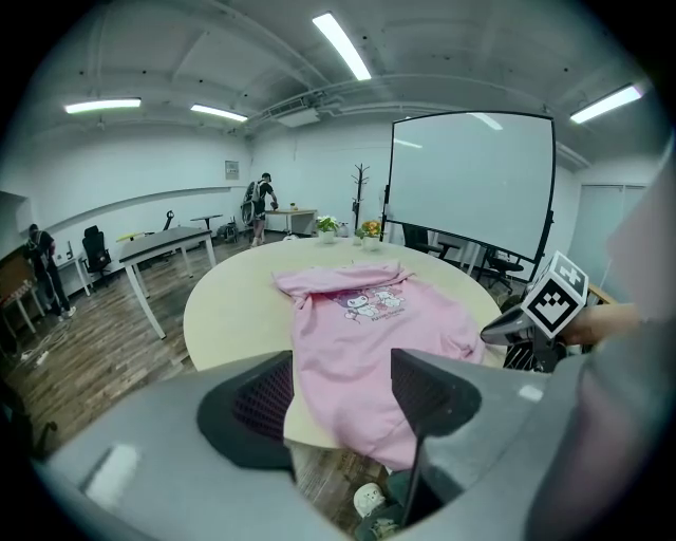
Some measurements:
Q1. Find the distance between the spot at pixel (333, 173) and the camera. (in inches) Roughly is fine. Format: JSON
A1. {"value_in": 126}

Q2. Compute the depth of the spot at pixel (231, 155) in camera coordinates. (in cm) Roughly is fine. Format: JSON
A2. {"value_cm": 340}

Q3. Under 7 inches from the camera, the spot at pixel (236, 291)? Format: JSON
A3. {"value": false}

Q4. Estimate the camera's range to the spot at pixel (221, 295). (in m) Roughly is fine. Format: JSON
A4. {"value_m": 0.35}

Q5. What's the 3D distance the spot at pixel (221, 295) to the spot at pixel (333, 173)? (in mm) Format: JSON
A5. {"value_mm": 3640}

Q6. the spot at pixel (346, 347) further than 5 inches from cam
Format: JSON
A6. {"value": true}

